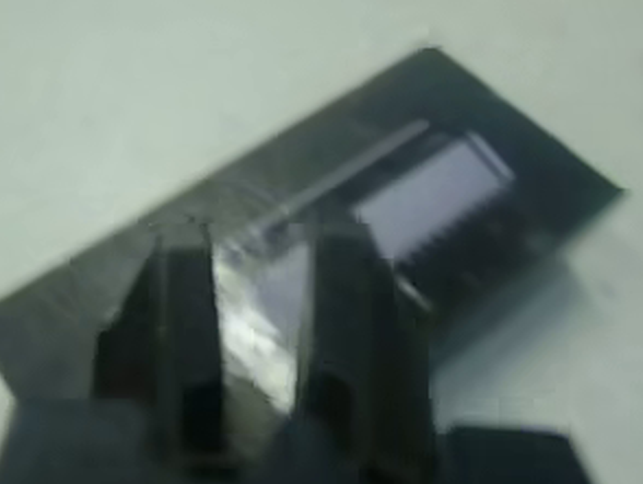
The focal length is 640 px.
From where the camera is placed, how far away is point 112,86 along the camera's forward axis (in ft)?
0.450

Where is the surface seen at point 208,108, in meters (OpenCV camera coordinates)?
(-0.024, -0.028, 0.137)

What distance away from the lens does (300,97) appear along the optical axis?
14.2 centimetres

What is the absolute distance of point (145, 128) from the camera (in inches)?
5.22

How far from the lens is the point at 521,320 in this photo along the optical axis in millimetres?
122

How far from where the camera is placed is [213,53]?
0.145 metres

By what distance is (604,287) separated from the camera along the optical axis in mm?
127

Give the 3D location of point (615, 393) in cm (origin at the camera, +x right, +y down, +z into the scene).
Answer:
(5.1, 2.6, 11.7)

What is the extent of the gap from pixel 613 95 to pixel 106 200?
0.112 metres

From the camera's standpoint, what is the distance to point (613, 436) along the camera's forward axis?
0.112m

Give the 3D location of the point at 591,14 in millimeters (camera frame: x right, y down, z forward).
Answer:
(63, -53, 166)

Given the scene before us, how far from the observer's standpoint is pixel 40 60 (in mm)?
139

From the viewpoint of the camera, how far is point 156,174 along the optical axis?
0.418ft
